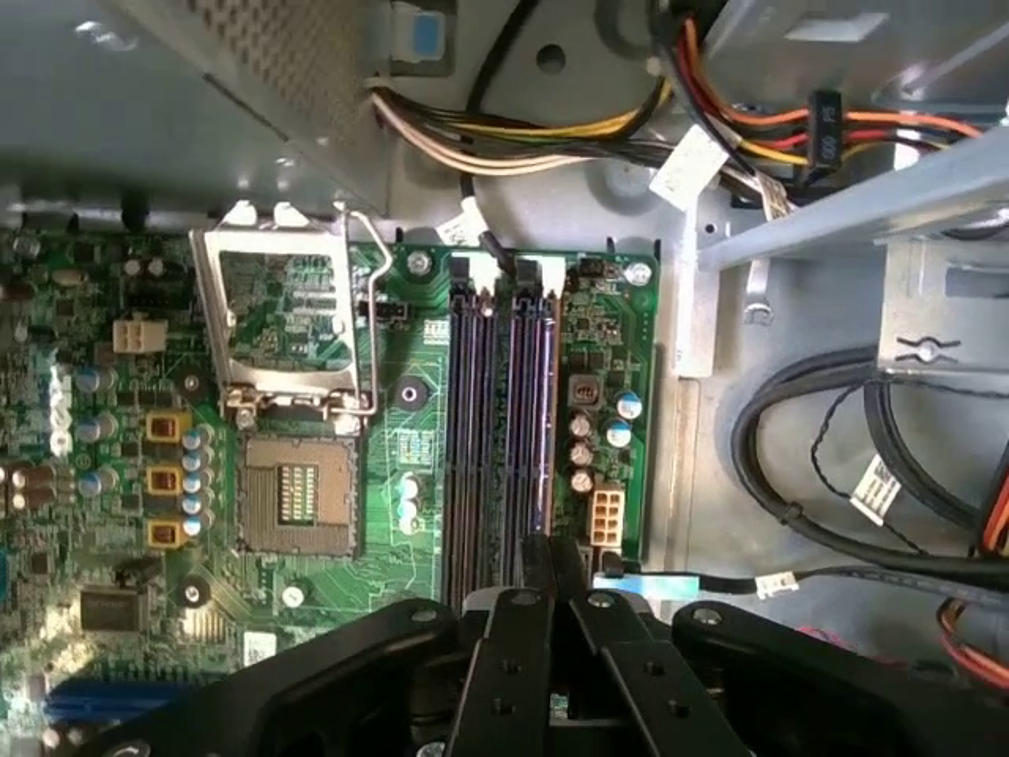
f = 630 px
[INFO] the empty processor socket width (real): 3.8 centimeters
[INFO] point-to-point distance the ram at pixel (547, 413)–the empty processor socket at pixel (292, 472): 9.1 centimeters
